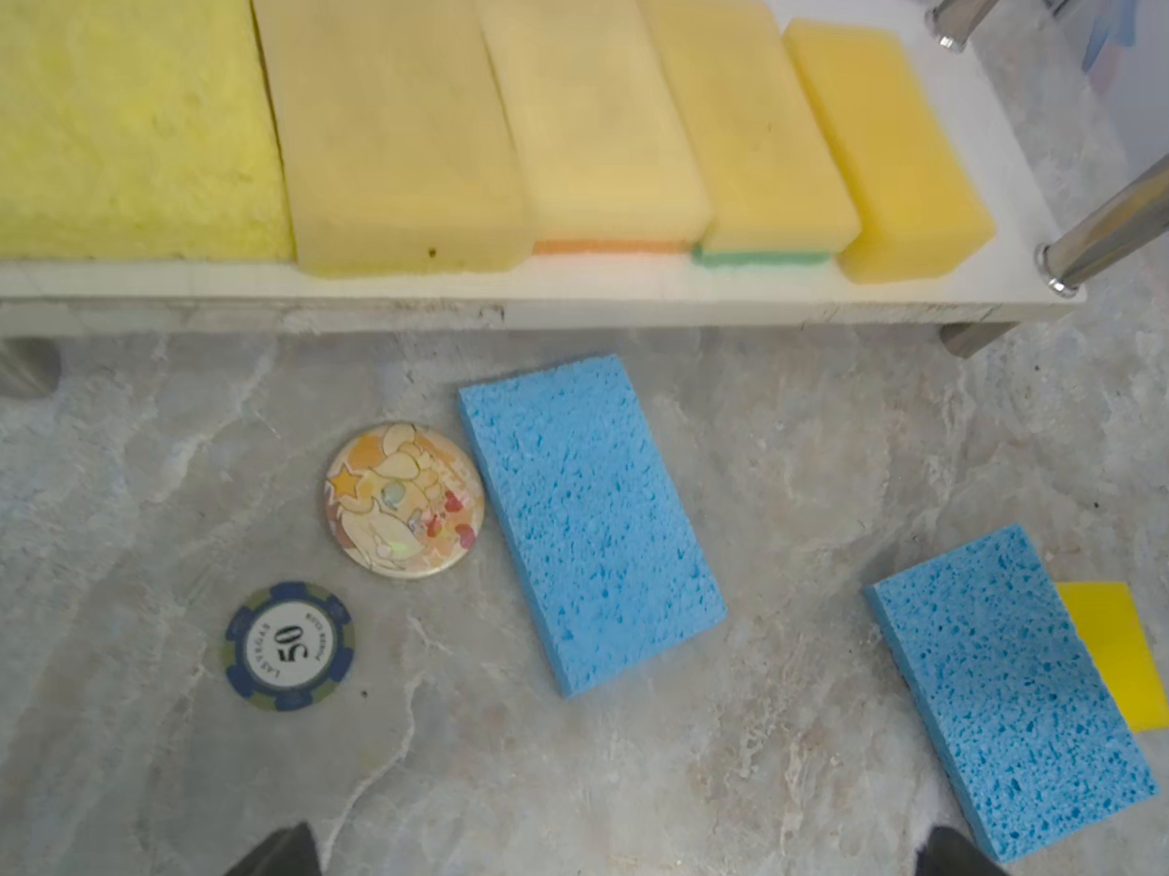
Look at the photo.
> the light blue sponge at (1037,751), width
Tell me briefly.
About 8.0 cm, judging by the image.
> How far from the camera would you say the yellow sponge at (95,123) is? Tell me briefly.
16.2 cm.
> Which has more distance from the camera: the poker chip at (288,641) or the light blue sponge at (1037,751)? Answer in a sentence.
The more distant is the light blue sponge.
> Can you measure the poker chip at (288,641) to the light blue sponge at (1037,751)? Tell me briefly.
Straight line: 30.9 cm.
